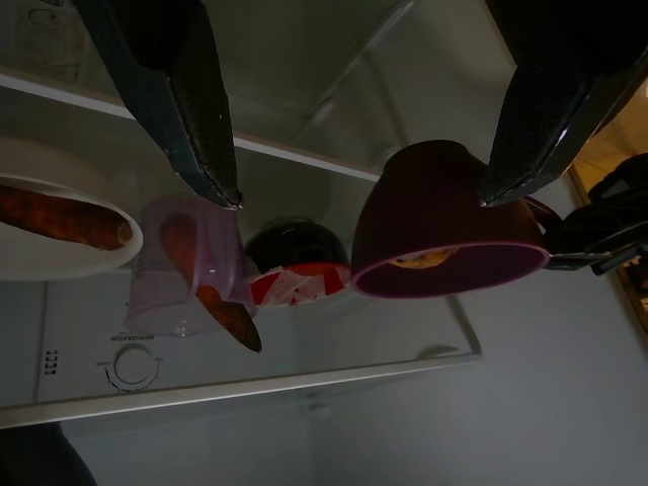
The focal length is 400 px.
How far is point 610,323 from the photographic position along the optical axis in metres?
0.285

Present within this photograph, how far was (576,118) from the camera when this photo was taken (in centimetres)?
6.9

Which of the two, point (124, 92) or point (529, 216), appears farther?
point (529, 216)

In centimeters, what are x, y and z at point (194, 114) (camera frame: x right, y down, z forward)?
(-2.4, -2.5, 7.4)

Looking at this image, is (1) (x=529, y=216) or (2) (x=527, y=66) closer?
(2) (x=527, y=66)

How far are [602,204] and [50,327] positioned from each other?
50.7cm

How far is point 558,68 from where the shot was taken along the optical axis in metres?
0.070

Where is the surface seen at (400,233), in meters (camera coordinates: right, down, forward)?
(0.035, -0.007, 0.184)

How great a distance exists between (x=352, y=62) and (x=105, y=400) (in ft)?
1.569

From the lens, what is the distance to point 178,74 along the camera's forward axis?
2.60 inches

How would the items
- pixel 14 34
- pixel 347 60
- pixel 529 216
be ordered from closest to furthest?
pixel 529 216
pixel 14 34
pixel 347 60

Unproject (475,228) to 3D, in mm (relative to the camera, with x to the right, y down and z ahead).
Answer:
(65, -9, 173)

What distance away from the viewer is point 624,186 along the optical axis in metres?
0.236

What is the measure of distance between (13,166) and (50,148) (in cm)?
2.0

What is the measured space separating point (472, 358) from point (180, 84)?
13.57 inches

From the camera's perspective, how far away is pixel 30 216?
23.3 cm

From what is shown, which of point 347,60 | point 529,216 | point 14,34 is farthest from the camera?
point 347,60

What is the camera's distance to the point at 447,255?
23.2 cm

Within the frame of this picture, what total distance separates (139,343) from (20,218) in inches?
10.49

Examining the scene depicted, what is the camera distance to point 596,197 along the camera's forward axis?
25.7 cm

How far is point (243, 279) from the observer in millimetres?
319

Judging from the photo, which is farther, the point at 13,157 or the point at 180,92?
the point at 13,157
